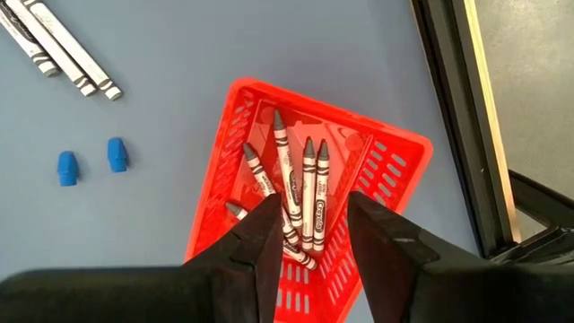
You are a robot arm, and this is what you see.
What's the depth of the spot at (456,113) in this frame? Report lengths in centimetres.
18.8 cm
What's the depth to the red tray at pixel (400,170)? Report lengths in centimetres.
17.2 cm
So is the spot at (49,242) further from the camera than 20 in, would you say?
no
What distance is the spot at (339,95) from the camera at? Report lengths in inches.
7.9 in
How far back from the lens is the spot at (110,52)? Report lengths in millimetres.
190 mm
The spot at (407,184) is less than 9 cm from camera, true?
no
